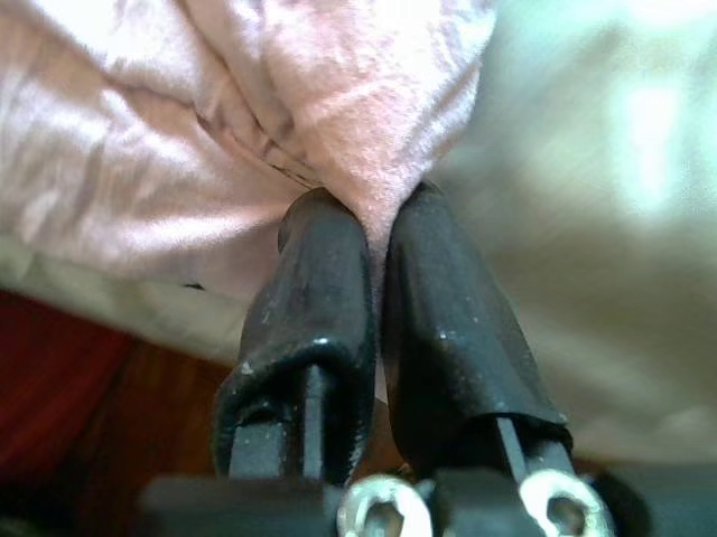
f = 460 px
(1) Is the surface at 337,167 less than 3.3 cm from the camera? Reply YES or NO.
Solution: NO
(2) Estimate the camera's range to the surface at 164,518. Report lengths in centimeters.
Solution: 4.8 cm
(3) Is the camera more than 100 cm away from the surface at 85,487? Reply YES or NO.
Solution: NO
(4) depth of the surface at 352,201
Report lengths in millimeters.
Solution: 67 mm
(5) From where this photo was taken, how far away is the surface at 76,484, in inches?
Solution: 30.0 in
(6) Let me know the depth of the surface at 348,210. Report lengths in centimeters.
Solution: 6.7 cm
